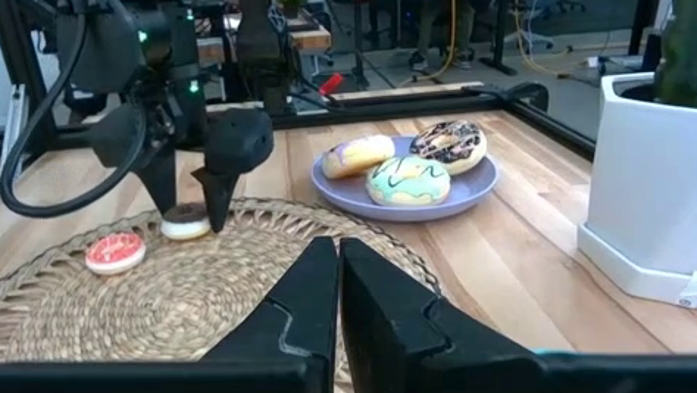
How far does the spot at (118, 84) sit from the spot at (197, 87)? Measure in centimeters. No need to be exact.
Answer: 9 cm
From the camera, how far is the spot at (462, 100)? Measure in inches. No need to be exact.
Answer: 31 in
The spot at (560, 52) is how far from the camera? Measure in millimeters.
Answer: 4313 mm
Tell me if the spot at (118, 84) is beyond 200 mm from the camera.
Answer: Yes
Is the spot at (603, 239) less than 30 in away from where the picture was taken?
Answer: Yes
